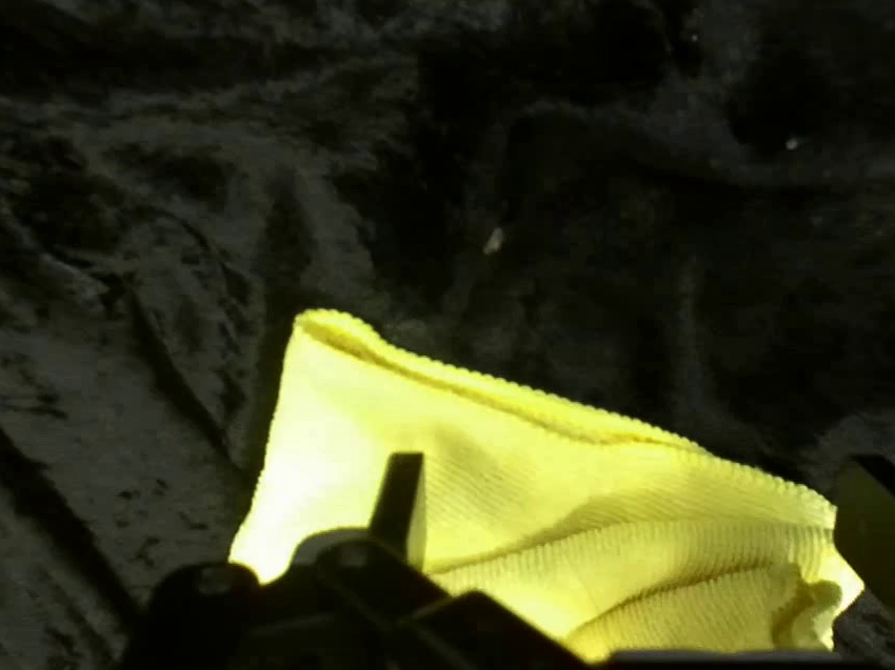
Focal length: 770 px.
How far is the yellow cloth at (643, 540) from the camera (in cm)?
18.6
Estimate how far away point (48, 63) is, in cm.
15.3
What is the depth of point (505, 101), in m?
0.141
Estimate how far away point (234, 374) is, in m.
0.187
